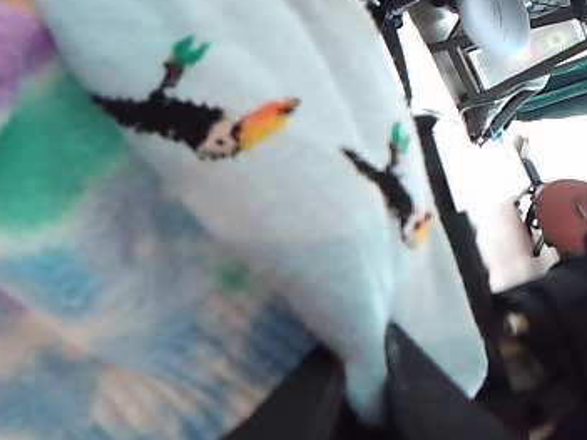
The difference in camera distance, pixel (24, 270) minus pixel (148, 156), is 0.021 m.
The difference in camera distance, pixel (552, 383) minus pixel (67, 141), is 0.060 m.
The distance of pixel (24, 270) from pixel (109, 312) is about 0.019 m.
Pixel (109, 312) appears at a camera distance of 0.150 m.
Seen from the camera, pixel (61, 248) lies at a depth of 0.150 m.
In the real scene, pixel (368, 66) and pixel (148, 156) are separated by 0.044 m, point to point.
Measured from the camera, pixel (368, 66) is 0.141 m away.
The distance of pixel (67, 141) from pixel (552, 383) is about 0.146 m.
